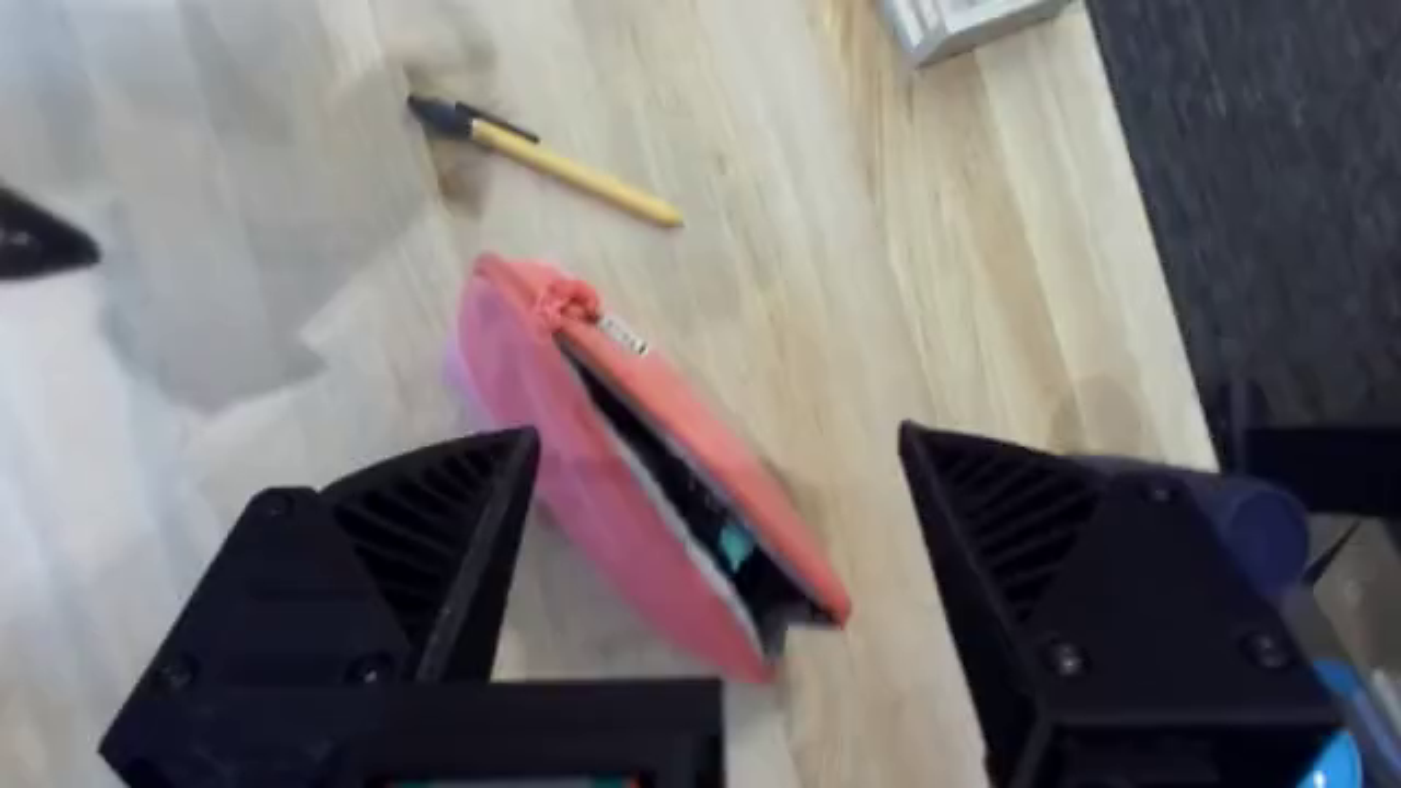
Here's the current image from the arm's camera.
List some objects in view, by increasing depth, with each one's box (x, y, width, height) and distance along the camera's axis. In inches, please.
1. pink pencil case: [458, 254, 394, 427], 13.0 in
2. yellow pen: [409, 96, 274, 132], 15.6 in

